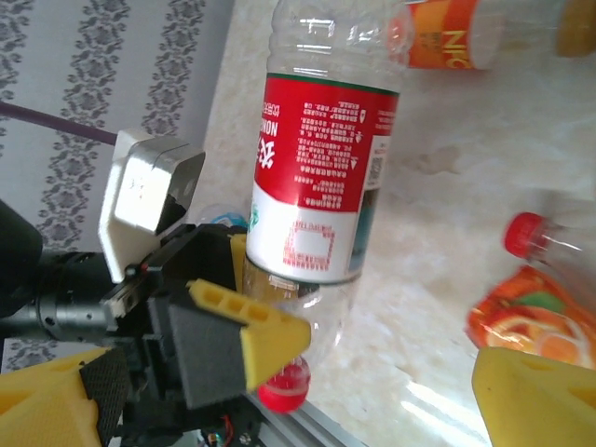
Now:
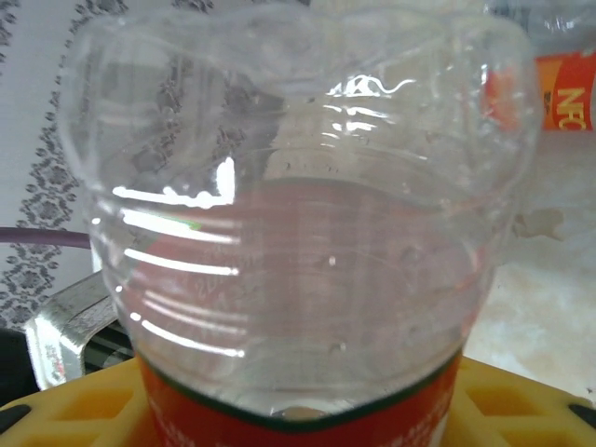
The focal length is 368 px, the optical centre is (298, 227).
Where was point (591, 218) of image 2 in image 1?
[481, 151]
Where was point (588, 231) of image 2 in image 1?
[479, 163]
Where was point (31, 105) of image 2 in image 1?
out of view
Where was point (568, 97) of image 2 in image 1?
[452, 37]
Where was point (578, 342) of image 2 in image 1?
[471, 263]
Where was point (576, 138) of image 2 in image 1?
[470, 79]
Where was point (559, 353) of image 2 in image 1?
[456, 276]
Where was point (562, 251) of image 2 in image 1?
[459, 184]
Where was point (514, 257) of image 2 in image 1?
[421, 195]
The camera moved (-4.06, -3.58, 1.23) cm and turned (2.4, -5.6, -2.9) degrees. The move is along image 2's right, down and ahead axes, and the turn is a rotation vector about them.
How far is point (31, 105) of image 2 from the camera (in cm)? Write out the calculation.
Match in image 1: out of view, so can't triangulate
Estimated depth ≈ 56.5 cm
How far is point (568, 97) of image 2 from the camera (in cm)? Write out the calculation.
Match in image 1: (452, 37)
Lens distortion: small
With the camera's turn undone = (452, 37) rotated by (-2.4, 5.6, 2.9) degrees = (502, 57)
Disparity in x = 502 - 568 = -66 px
Pixels from centre = 502 - 298 = 204 px
Depth = (focal length · move right - pixels from centre · move ahead) / disparity = (368 · (-4.06) - 204 · 1.23) / (-66) = (-1494.08 - 250.92) / (-66) = -1745 / (-66) = 26.4 cm
